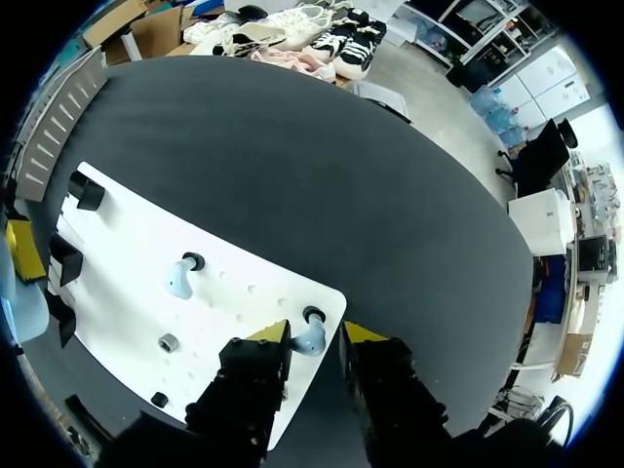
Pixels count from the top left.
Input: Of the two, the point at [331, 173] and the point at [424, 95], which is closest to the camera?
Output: the point at [331, 173]
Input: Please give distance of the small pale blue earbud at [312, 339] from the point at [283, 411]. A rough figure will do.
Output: 9cm
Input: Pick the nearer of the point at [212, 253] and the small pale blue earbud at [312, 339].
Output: the small pale blue earbud at [312, 339]
